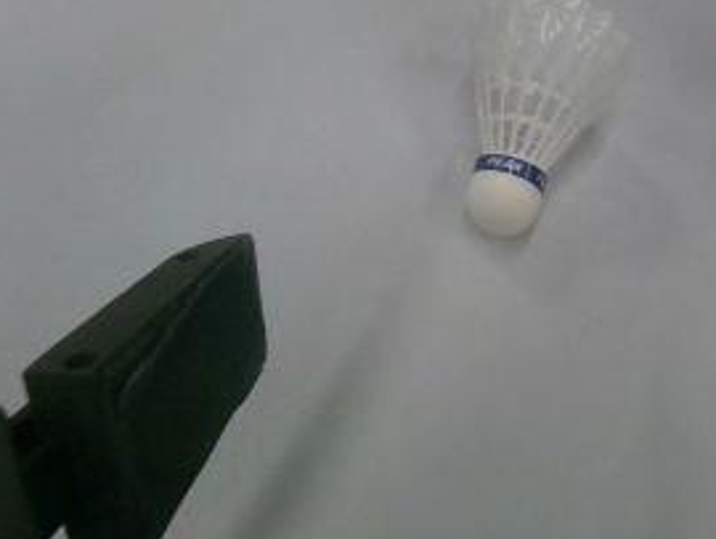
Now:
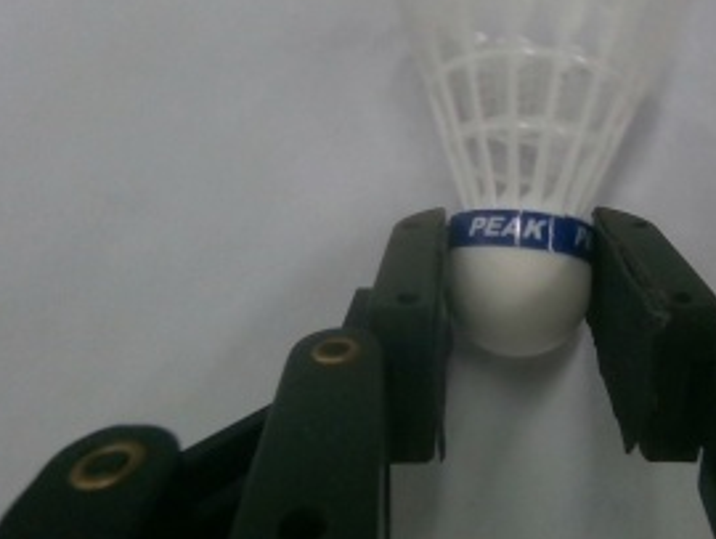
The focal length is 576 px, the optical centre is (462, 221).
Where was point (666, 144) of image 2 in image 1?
[602, 158]
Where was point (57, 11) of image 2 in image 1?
[264, 28]
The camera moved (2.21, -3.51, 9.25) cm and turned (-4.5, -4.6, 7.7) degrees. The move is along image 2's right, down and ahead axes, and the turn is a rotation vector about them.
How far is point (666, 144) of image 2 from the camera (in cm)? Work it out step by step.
In image 1: (602, 158)
Lens distortion: small
With the camera's turn undone = (602, 158) rotated by (4.5, 4.6, -7.7) degrees = (641, 88)
Shift in y = 88 - 144 = -56 px
Pixels from centre = 88 - 221 = -133 px
Depth = (focal length · move down - pixels from centre · move ahead) / shift = (576 · (-3.51) - (-133) · 9.25) / (-56) = (-2021.76 - (-1230.25)) / (-56) = -791.51 / (-56) = 14.1 cm
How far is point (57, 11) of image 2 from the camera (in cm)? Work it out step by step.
In image 1: (264, 28)
Lens distortion: small
With the camera's turn undone = (264, 28) rotated by (4.5, 4.6, -7.7) degrees = (283, 8)
Shift in x = 283 - 57 = 226 px
Pixels from centre = 283 - 462 = -179 px
Depth = (focal length · move right - pixels from centre · move ahead) / shift = (576 · 2.21 - (-179) · 9.25) / 226 = (1272.96 - (-1655.75)) / 226 = 2928.71 / 226 = 13.0 cm
